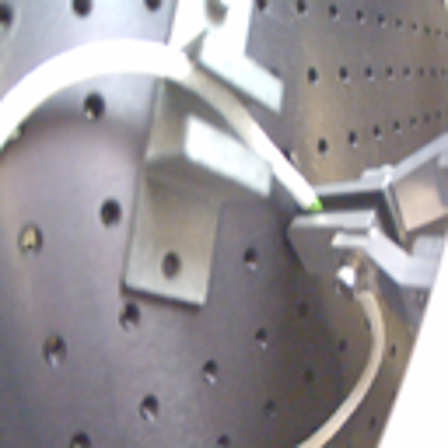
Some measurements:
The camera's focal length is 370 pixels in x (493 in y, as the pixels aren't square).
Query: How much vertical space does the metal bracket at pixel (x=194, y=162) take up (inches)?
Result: About 1.1 inches.
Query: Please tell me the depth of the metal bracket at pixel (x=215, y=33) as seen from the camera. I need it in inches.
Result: About 4.8 inches.
